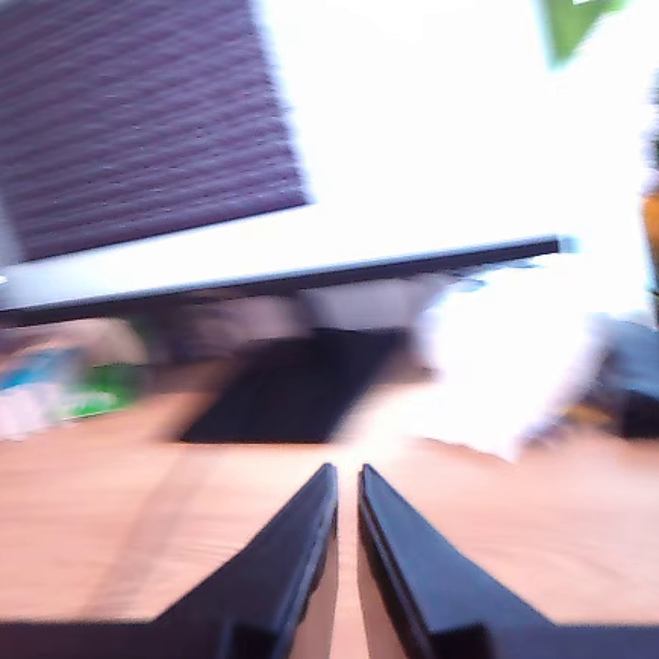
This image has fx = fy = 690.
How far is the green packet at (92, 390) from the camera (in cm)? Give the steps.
Real span ≈ 8.6 cm
Edge pixels: (65, 395), (140, 383)
Span in pixels = sqrt((140 - 65)^2 + (395 - 383)^2) = 76 px
Distance from the camera = focal length * real span / span in pixels = 690 * 8.6 / 76 = 78.1 cm
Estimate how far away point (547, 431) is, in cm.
45.2
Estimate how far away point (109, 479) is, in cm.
57.7
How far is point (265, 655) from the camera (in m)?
0.068
